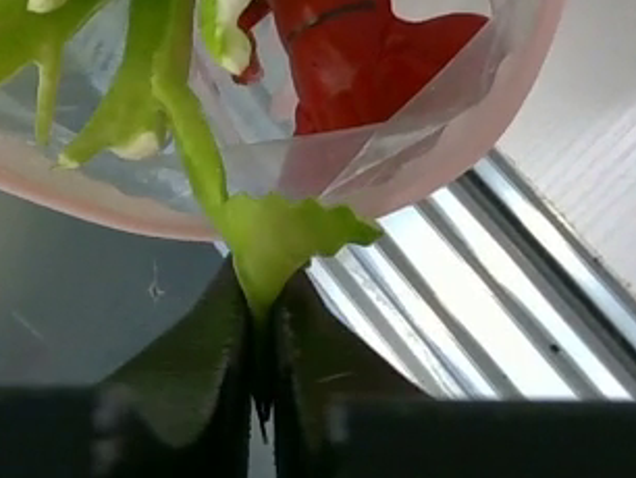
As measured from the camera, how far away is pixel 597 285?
0.34 m

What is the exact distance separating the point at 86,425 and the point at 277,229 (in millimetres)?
87

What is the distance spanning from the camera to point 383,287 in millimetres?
401

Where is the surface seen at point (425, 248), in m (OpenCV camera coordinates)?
(0.049, 0.003, 0.383)

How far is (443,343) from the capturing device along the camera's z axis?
38.9cm

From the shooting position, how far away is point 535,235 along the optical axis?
1.157ft

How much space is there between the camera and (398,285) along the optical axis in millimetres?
396

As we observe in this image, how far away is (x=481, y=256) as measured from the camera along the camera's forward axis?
368 millimetres

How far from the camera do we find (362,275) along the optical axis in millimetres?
405

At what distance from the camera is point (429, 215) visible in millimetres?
377

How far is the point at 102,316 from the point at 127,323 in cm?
2.3

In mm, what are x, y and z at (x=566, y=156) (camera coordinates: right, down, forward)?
(101, -35, 337)

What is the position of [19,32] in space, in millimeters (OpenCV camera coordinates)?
(-53, -37, 138)

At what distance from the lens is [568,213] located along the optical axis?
34.2cm
